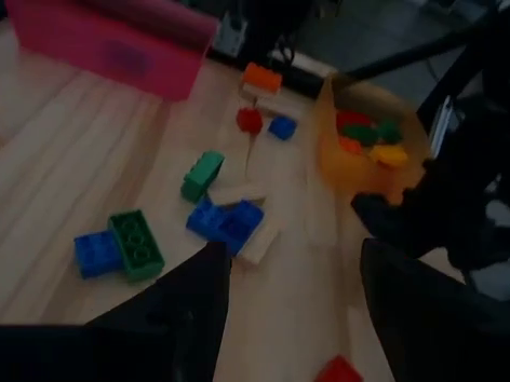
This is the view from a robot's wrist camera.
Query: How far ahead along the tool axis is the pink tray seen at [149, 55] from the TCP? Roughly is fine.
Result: 0.41 metres
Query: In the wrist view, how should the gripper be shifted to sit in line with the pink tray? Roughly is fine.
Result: 0.17 metres to the left, 0.08 metres up
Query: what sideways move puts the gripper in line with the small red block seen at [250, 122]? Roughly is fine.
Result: 0.04 metres to the left
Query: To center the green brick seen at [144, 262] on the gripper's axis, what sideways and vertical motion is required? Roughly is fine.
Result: 0.12 metres to the left, 0.11 metres down
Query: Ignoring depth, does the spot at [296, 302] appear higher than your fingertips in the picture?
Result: no
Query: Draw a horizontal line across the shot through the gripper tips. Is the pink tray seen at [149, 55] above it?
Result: yes
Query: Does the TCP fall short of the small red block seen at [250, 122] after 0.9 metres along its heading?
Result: no
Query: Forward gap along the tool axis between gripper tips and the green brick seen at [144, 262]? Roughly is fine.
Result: 0.17 metres
